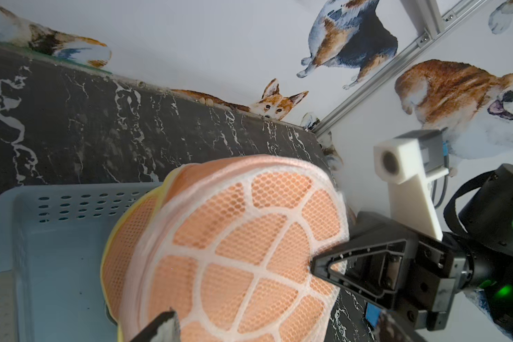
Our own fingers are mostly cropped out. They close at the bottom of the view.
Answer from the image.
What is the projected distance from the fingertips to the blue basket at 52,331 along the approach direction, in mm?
81 mm.

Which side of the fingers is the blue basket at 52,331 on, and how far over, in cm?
Left 22.2 cm.

